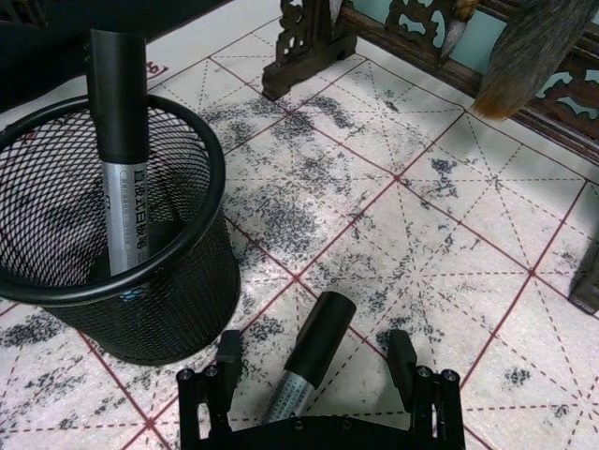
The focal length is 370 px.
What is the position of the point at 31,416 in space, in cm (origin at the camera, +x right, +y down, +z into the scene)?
(-12.3, 8.8, 16.9)

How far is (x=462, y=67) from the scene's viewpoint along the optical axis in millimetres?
223

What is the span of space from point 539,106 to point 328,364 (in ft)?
0.593

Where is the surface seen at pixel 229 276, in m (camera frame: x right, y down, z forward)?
(-0.033, 0.025, 0.181)

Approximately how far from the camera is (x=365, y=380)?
0.600ft

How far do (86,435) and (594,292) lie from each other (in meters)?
0.265

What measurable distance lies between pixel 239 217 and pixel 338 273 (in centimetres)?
7.0

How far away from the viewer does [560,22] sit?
15.2 cm

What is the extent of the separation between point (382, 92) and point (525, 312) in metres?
0.194

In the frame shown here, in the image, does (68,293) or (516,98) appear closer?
(68,293)

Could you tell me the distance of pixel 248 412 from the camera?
173mm

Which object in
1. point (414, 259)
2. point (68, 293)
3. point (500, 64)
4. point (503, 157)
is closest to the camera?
point (68, 293)

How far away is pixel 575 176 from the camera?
26.0 cm

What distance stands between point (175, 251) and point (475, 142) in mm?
247

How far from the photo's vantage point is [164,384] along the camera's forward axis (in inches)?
7.01

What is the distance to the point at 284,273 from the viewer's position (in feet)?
0.692

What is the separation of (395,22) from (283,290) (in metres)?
0.184

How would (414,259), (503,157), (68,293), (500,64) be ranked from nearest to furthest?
(68,293) → (500,64) → (414,259) → (503,157)

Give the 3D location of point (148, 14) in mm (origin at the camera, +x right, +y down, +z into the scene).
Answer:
(-144, -203, 352)

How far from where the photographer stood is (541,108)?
0.203m

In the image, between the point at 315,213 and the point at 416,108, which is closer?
the point at 315,213

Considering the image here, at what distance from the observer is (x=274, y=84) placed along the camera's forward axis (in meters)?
0.283

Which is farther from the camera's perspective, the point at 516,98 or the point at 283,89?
the point at 283,89
